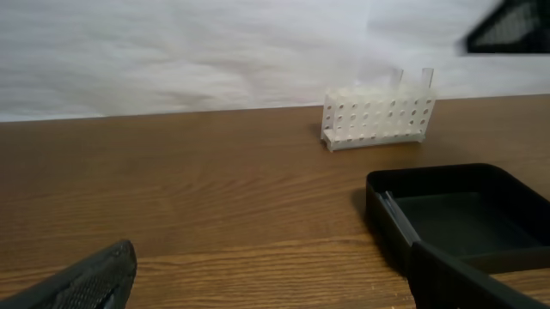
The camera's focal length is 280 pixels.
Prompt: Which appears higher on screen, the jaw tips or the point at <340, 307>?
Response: the jaw tips

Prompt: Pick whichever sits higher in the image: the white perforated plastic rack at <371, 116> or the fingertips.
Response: the white perforated plastic rack at <371, 116>

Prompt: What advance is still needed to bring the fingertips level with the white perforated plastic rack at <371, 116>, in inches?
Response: roughly 15.1 in

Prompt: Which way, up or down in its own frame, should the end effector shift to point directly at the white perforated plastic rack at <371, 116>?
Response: down

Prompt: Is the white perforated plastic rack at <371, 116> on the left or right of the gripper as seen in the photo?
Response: right

